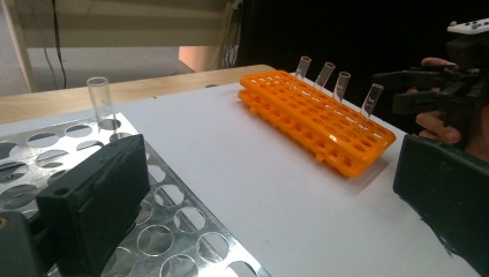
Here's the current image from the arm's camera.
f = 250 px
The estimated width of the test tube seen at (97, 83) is 14 mm.
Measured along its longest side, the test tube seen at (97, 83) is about 43 mm.
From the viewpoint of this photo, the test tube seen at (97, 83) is 190 mm away.
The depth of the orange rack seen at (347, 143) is 330 mm.
